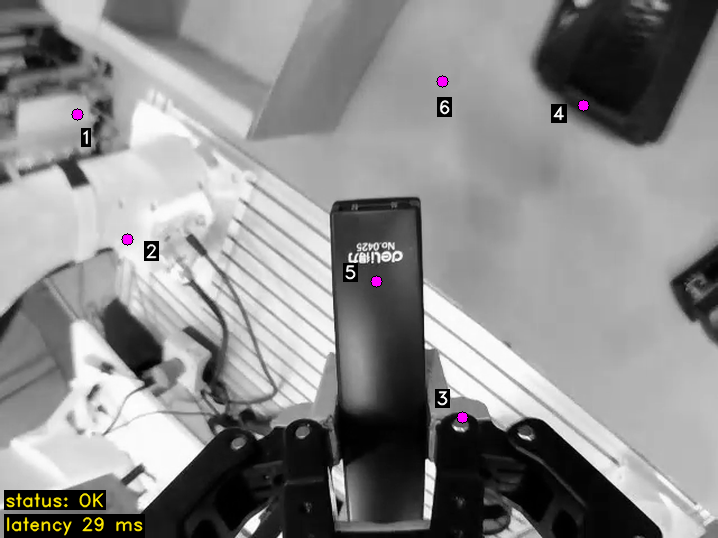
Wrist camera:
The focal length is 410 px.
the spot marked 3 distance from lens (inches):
4.7
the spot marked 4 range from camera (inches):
5.9
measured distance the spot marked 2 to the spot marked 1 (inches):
65.8
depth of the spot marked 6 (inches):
8.7
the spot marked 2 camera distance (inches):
17.2
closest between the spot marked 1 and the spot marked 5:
spot marked 5
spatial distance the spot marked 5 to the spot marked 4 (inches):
4.8
